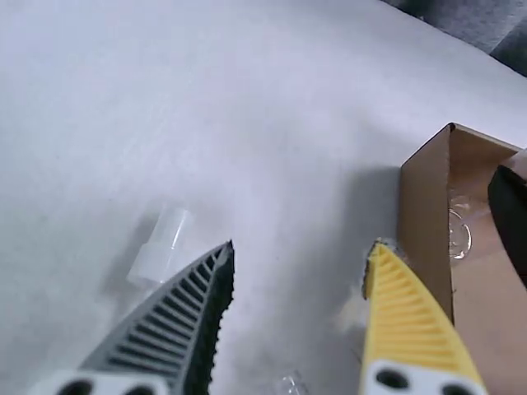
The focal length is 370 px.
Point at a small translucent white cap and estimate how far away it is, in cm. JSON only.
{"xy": [154, 265], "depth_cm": 17.9}
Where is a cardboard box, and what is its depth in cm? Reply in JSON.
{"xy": [480, 291], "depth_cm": 22.4}
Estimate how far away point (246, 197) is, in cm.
21.8
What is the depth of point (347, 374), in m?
0.184
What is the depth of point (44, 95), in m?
0.217
